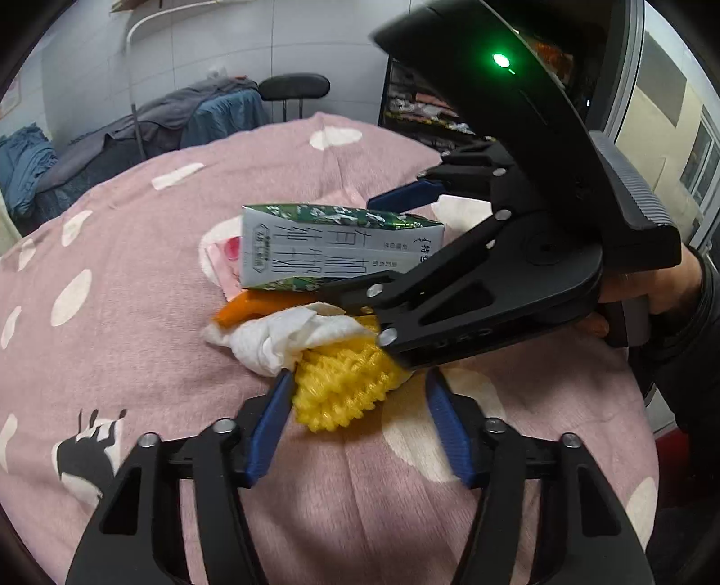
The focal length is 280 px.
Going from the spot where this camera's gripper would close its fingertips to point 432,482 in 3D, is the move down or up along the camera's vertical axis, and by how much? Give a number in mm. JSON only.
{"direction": "down", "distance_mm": 47}

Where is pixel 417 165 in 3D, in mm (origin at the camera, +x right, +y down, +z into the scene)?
(57, -138, 253)

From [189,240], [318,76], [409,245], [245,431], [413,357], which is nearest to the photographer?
[245,431]

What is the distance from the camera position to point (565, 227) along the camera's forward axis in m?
0.065

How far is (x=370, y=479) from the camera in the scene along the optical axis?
0.104 m

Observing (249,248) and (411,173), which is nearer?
(249,248)

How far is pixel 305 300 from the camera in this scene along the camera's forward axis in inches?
5.92

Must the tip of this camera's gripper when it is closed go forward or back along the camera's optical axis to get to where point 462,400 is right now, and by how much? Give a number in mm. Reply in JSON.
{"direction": "back", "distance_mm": 39}

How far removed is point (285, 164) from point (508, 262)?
0.807 feet

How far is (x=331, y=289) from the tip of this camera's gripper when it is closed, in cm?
4.6

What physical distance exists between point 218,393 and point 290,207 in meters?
0.108

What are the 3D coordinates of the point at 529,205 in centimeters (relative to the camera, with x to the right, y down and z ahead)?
(6.0, -3.5, 8.2)

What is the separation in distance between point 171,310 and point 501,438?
0.637 feet

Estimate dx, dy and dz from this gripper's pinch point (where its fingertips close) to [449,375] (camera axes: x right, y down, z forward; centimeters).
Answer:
(4.8, 0.5, 0.9)

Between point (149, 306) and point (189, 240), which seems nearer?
point (149, 306)

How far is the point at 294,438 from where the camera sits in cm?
11.8

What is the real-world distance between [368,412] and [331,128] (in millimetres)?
327

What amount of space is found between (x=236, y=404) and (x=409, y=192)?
163mm

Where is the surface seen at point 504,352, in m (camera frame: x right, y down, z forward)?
(0.082, 0.029, 0.142)

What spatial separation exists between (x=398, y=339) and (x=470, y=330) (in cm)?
2.5

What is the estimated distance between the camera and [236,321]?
14.4 centimetres

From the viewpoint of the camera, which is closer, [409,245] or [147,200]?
[409,245]

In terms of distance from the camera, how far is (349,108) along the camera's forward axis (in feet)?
3.486

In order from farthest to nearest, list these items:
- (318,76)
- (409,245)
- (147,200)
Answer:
1. (318,76)
2. (147,200)
3. (409,245)

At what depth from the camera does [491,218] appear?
9.3 cm

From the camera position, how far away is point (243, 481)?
0.201 ft

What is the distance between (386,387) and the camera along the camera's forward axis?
11.0 centimetres
